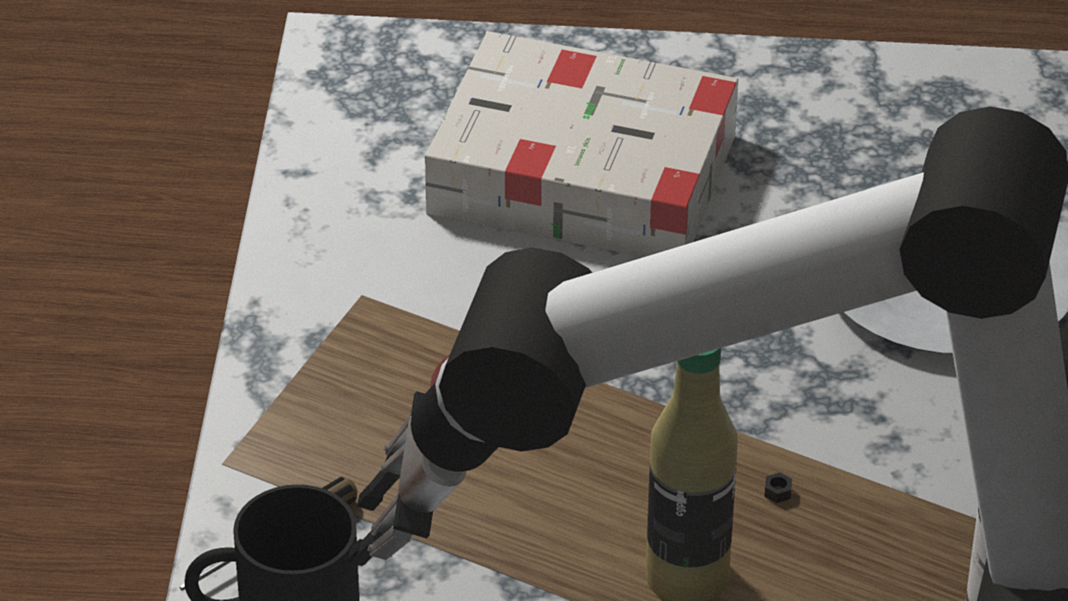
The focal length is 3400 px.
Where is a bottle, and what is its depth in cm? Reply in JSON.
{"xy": [692, 487], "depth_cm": 232.7}
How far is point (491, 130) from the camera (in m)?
2.698
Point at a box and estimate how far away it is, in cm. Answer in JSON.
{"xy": [581, 146], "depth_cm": 268.5}
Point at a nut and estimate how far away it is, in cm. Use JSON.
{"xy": [778, 482], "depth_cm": 249.2}
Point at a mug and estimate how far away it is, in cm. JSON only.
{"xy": [286, 547], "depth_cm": 240.9}
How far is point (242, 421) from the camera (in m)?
2.544
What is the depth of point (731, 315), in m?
1.989
